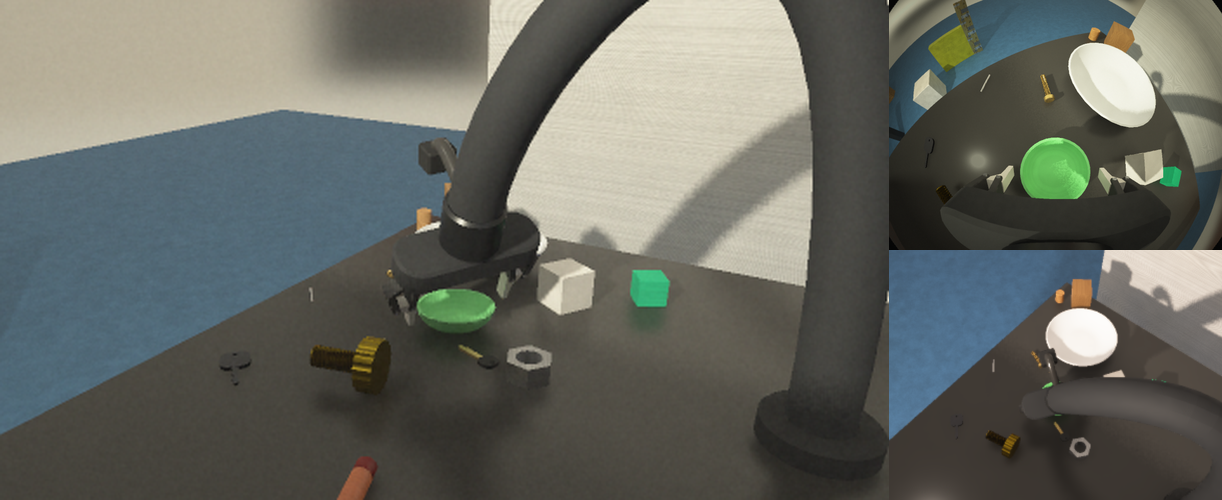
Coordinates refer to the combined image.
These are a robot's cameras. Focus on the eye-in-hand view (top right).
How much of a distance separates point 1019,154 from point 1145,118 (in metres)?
0.196

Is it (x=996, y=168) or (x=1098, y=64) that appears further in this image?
(x=1098, y=64)

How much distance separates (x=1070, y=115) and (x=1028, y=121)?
0.198 ft

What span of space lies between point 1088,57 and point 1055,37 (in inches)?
59.75

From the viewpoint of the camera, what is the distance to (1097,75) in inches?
8.07

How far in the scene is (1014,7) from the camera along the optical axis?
1620 millimetres

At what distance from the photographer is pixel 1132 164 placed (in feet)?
0.497

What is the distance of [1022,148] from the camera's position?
159mm

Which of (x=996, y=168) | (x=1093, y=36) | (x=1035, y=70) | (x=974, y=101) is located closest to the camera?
(x=996, y=168)

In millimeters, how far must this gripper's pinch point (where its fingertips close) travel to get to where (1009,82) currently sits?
154

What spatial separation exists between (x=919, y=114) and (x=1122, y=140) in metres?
1.852

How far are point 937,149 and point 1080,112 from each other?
243 millimetres

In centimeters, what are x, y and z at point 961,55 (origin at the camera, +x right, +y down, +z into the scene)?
(-111.7, -82.6, 102.1)

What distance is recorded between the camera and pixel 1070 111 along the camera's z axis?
18.2 centimetres

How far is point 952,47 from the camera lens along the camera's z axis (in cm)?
84.0

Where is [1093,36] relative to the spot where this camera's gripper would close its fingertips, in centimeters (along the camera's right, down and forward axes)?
(8.8, -26.4, 9.8)

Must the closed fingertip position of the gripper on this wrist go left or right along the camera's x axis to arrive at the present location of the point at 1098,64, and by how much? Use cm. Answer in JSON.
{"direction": "right", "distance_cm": 8.3}

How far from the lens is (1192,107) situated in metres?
0.253

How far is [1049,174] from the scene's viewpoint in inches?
5.87

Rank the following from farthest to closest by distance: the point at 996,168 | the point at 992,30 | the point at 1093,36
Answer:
1. the point at 992,30
2. the point at 1093,36
3. the point at 996,168

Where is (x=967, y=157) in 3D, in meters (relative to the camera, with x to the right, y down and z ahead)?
(-0.126, 0.048, 0.145)

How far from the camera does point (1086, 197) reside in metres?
0.148

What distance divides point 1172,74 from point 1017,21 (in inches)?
82.98

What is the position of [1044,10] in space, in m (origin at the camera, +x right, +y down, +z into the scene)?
(-0.205, -2.098, 1.604)

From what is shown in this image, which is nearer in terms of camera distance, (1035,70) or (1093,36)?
(1035,70)

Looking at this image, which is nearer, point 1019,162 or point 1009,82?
point 1019,162
